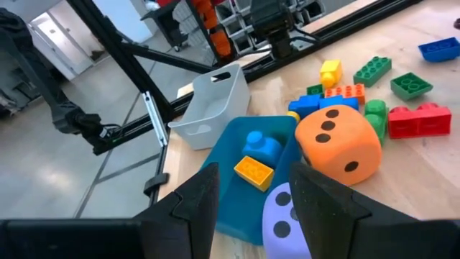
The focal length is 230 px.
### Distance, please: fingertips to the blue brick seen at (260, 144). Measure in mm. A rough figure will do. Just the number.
247

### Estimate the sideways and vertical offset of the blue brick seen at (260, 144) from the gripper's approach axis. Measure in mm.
right 34 and down 87

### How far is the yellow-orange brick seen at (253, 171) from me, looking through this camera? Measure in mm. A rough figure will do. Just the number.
348

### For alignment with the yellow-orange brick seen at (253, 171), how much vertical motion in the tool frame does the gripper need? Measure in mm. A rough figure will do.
down 123

